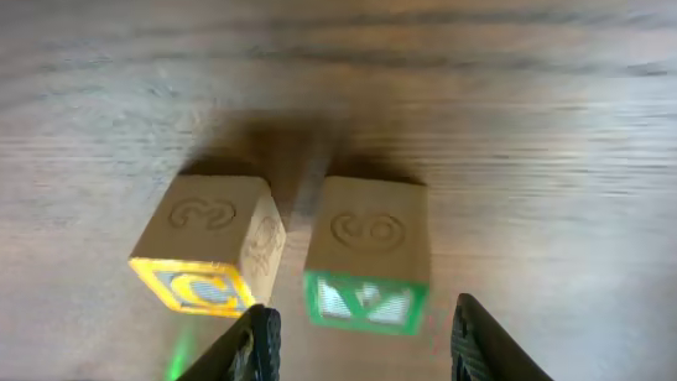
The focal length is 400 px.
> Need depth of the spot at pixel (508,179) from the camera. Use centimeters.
10.0 centimeters
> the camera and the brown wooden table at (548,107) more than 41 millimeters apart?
Yes
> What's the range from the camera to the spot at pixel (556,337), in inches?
6.4 inches
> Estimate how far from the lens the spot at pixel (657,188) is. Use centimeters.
9.4 centimeters
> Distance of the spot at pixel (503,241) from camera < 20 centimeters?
Yes
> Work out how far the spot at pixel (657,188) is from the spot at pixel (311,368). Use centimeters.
19.9 centimeters
